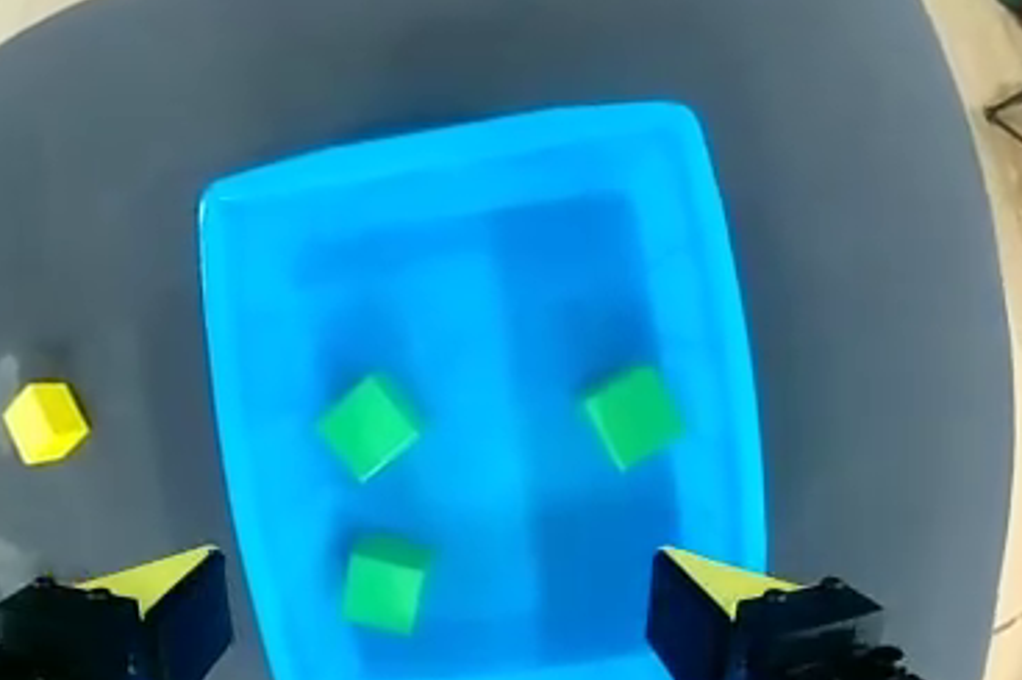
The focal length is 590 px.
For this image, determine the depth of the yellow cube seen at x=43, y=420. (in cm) 23.3 cm.
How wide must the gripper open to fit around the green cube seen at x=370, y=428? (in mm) 33 mm
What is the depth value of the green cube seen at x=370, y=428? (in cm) Maybe 21.3 cm.
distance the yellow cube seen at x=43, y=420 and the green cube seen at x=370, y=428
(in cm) ~17.3 cm
